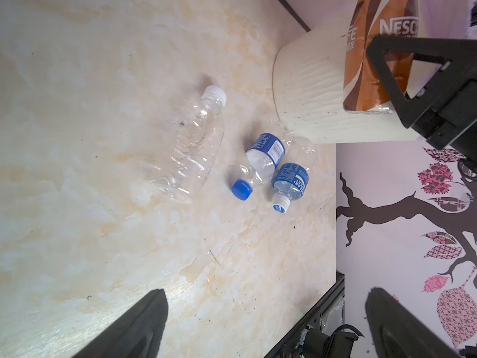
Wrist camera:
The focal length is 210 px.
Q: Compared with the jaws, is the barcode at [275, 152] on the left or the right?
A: The barcode at [275, 152]? right.
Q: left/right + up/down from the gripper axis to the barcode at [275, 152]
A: Shift 2.2 cm to the right and 3.5 cm down.
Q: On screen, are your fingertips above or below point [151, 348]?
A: In the picture, the fingertips are above point [151, 348].
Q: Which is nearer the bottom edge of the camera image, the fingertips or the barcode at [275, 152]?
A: The fingertips are nearer the bottom of the camera image than the barcode at [275, 152].
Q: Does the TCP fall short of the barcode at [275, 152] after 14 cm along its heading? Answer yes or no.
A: Yes
